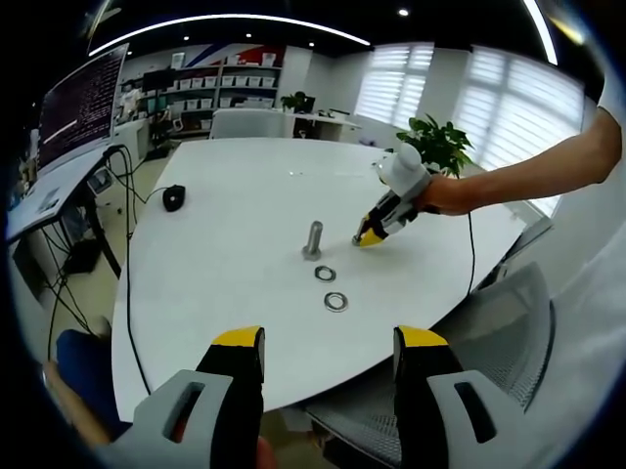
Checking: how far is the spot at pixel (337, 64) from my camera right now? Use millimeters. About 3762 millimeters.
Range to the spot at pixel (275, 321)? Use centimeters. Approximately 25.4 centimeters.
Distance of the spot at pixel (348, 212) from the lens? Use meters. The depth is 0.528 meters.
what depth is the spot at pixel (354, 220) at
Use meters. 0.501 meters or so.
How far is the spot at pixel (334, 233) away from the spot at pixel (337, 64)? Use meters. About 5.449 meters, straight-line.
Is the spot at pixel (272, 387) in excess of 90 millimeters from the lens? yes
